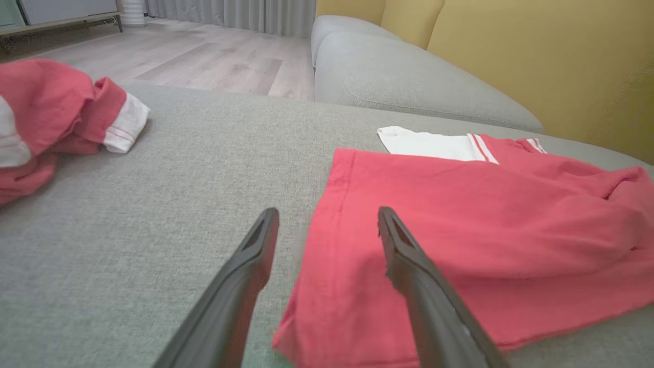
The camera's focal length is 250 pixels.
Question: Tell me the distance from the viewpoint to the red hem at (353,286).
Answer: 4.9 inches.

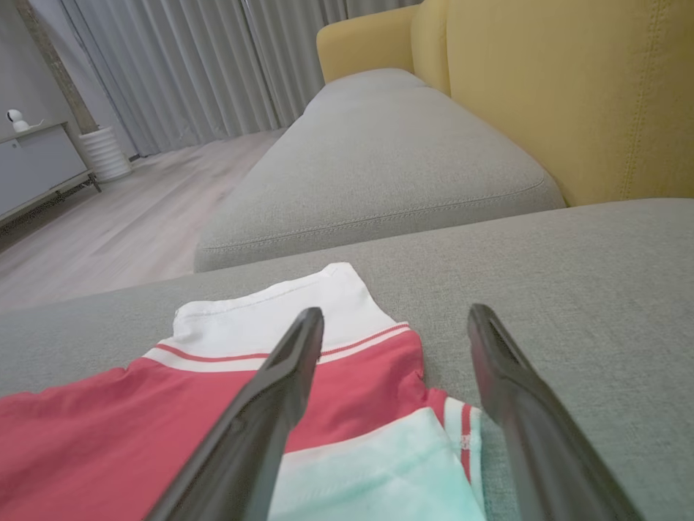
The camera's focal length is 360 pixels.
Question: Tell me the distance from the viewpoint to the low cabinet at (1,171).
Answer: 83.3 inches.

